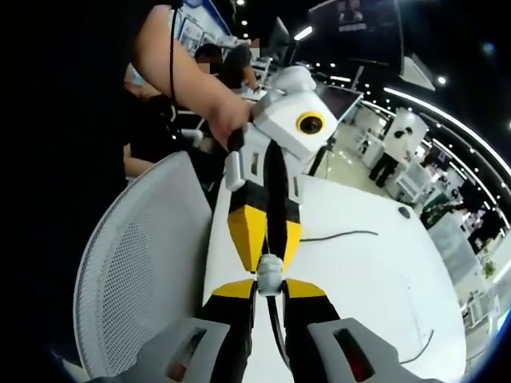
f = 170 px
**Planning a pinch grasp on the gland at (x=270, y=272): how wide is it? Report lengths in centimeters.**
1.9 centimetres

